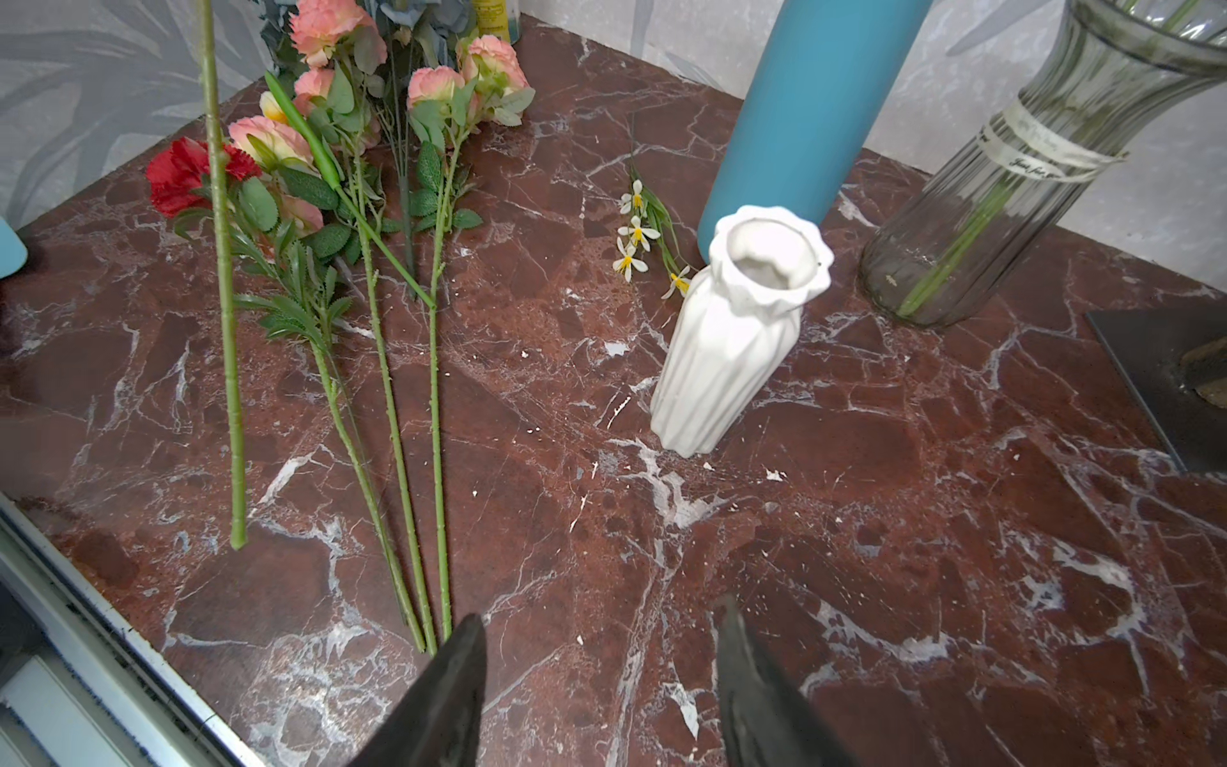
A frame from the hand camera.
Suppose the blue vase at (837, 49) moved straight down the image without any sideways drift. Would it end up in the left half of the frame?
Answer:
no
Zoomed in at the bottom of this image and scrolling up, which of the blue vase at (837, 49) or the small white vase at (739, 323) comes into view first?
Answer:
the small white vase
